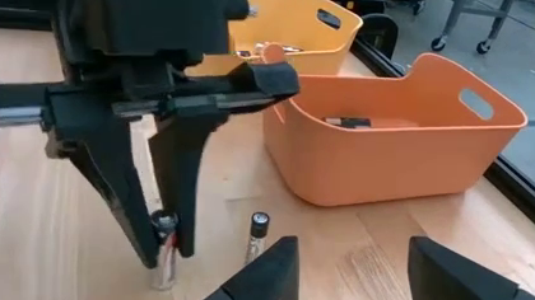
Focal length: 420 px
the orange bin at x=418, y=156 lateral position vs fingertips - Right: 6 cm.
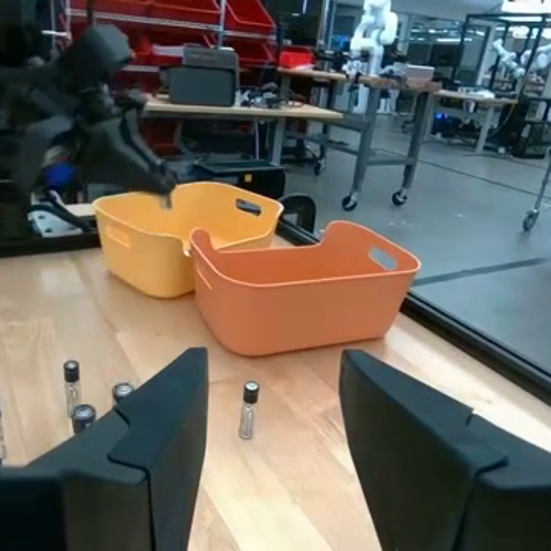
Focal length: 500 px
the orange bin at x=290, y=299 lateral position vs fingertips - Right: 4 cm.
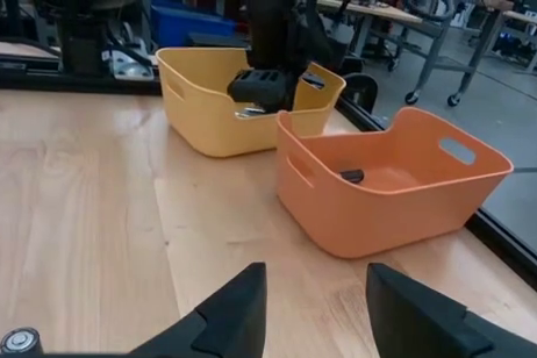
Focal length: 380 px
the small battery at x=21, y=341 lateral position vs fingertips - Left: 12 cm.
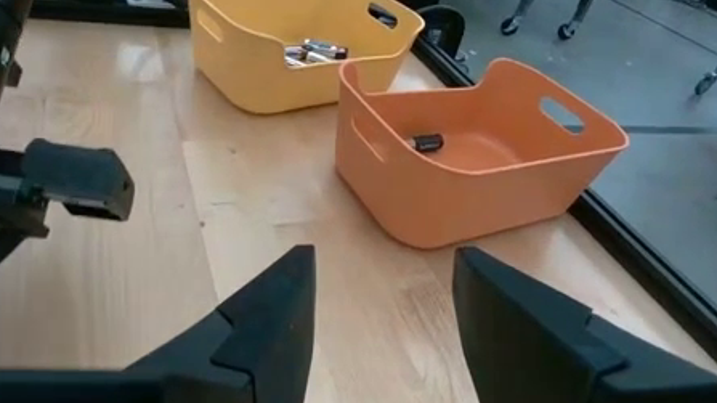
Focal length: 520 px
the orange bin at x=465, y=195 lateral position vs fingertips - Right: 7 cm.
